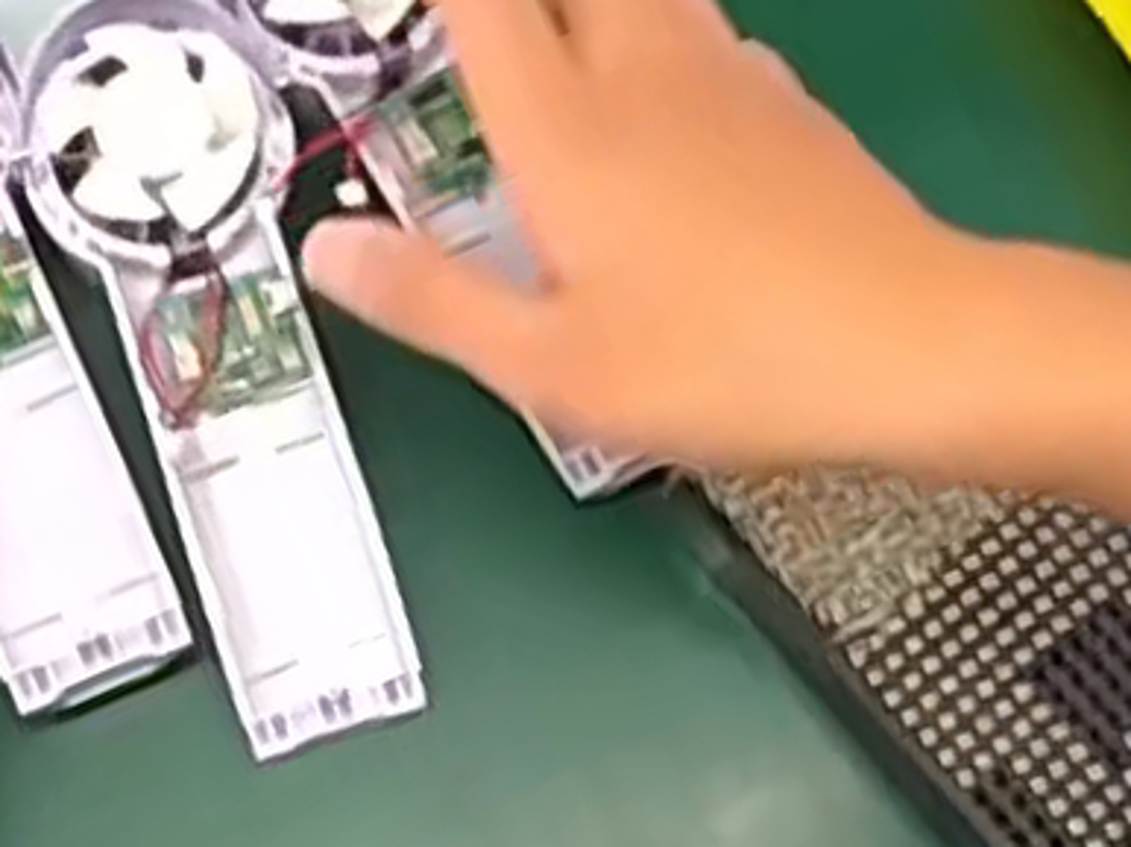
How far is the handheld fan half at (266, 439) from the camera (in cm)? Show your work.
Opposite edges: (99, 0), (340, 735)
Actual size ≈ 18.2 cm
Size in the image = √((340 - 99)² + (735 - 0)²) = 774 px
Focal length ≈ 1970 px
Depth = focal length × actual size / size in the image = 1970 × 18.2 / 774 = 46.3 cm
